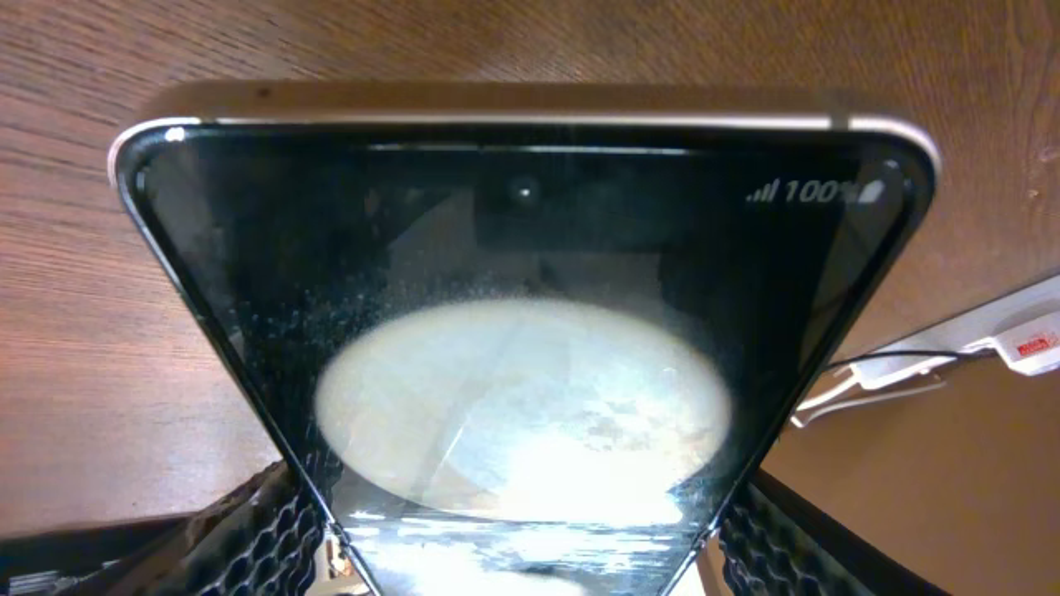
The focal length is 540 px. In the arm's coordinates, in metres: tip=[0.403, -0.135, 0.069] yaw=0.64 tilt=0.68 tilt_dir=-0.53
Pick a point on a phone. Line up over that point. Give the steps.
Phone: at (524, 282)
Where the gripper would land: (525, 489)
Error right in the image ≈ 0.003 m
Error up in the image ≈ 0.050 m
Image right, in the arm's axes = (cos(yaw), sin(yaw)) = (cos(0.64), sin(0.64)) = (0.802, 0.597)
Image up, in the arm's axes = (-sin(yaw), cos(yaw)) = (-0.597, 0.802)
Move = error right × image right + error up × image up = 0.003 × (0.802, 0.597) + 0.050 × (-0.597, 0.802) = (-0.027, 0.042) m
Goal = tip + move = (0.403, -0.135) + (-0.027, 0.042) = (0.376, -0.093) m
Distance to move = √((-0.027)² + 0.042²) = 0.050 m
Already lined up (within 0.02 m)? 0.050 ≥ 0.02, so no
